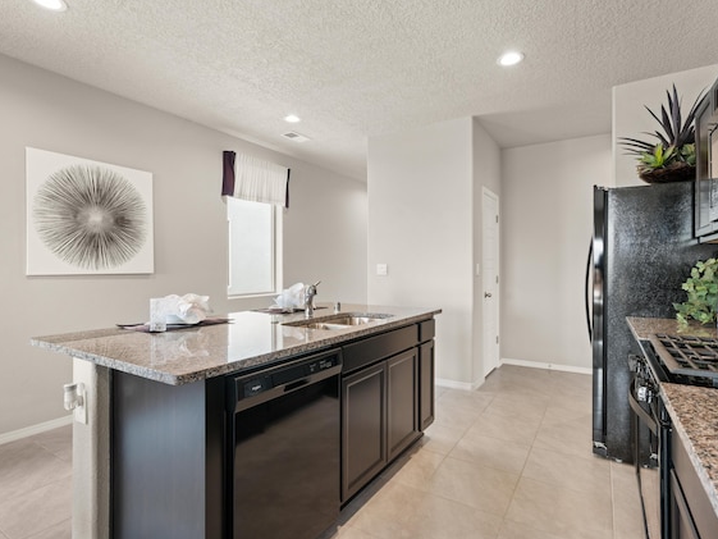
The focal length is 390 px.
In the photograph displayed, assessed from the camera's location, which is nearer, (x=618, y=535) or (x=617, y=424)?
(x=618, y=535)

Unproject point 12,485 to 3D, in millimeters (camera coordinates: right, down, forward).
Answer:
(-1985, 1238, 2259)

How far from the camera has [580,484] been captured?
225 centimetres

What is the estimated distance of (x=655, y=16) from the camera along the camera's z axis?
237cm

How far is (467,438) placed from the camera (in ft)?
9.41

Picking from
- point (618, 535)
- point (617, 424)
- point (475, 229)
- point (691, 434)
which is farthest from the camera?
point (475, 229)

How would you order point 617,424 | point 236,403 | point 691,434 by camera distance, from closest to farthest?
point 691,434, point 236,403, point 617,424

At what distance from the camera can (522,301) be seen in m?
4.96

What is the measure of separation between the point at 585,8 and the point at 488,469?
281 cm

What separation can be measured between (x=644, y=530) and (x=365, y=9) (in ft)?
9.85

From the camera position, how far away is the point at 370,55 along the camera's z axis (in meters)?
2.84

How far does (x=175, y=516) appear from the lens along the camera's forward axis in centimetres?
134

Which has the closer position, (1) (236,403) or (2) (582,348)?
(1) (236,403)

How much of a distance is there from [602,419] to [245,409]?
2.27 m

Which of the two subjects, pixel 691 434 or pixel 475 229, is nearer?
pixel 691 434

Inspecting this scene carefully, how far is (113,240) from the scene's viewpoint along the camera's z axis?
3.41 metres

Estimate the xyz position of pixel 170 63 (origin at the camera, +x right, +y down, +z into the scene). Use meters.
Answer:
(-1.39, -1.52, 2.93)

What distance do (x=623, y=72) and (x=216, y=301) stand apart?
4287 millimetres

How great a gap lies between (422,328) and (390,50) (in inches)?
77.0

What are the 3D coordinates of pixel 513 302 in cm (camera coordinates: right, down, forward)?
(198, 43, 502)

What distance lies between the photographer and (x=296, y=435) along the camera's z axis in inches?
62.6

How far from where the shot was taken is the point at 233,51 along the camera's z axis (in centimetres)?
277

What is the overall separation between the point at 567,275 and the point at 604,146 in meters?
1.52
